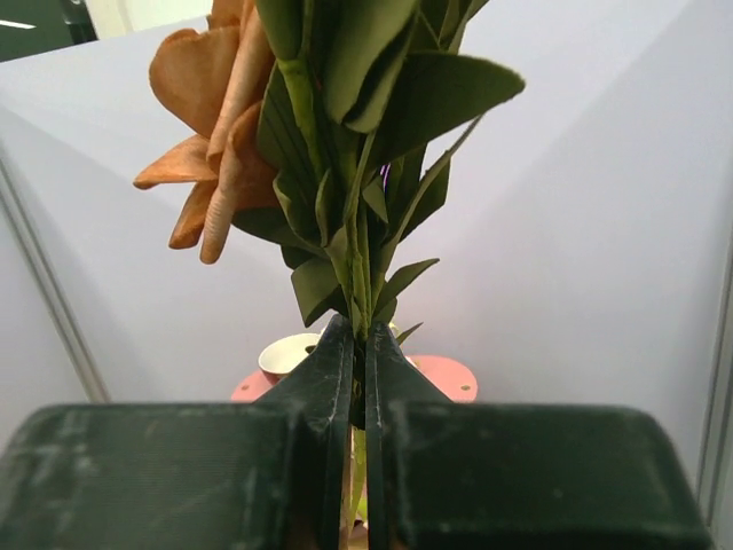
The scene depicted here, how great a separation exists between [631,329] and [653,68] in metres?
0.389

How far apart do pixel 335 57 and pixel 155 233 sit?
0.824 meters

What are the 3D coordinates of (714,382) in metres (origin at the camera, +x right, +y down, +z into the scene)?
(0.554, 0.172, 0.711)

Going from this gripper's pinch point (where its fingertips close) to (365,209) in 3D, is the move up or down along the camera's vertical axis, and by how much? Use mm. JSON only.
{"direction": "up", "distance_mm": 34}

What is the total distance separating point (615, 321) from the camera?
2.361 ft

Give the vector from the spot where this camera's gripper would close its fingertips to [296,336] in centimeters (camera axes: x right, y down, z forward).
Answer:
(-12.0, 8.7, 61.7)

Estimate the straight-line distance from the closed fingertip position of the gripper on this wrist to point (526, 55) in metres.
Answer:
0.584

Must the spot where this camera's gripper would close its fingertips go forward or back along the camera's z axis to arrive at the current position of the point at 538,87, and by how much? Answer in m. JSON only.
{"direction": "forward", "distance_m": 0.458}

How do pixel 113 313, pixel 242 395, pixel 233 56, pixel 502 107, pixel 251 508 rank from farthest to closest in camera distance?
pixel 113 313 → pixel 242 395 → pixel 502 107 → pixel 233 56 → pixel 251 508

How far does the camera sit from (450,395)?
648 millimetres

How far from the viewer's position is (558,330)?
2.446 ft

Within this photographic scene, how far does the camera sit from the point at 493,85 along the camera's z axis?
81 millimetres

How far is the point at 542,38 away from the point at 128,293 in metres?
0.837

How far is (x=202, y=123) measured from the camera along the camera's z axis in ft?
0.316

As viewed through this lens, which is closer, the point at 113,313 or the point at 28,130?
the point at 28,130

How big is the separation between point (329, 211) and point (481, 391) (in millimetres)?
788

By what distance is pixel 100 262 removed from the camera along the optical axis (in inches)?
34.03

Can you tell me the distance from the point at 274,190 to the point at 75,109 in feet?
2.781

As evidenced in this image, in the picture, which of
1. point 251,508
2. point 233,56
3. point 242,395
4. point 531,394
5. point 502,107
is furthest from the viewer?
point 531,394

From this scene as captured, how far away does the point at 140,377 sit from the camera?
96.5 centimetres

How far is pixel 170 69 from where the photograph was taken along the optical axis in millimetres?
91

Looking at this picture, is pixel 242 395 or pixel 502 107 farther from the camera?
pixel 242 395

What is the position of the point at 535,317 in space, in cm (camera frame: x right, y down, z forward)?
(27.8, 7.2, 74.5)

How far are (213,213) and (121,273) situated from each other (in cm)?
89.0

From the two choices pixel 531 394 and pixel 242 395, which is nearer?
pixel 242 395

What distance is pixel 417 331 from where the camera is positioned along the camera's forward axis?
0.800 meters

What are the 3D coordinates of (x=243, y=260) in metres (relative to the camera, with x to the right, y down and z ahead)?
(-0.222, -0.025, 0.799)
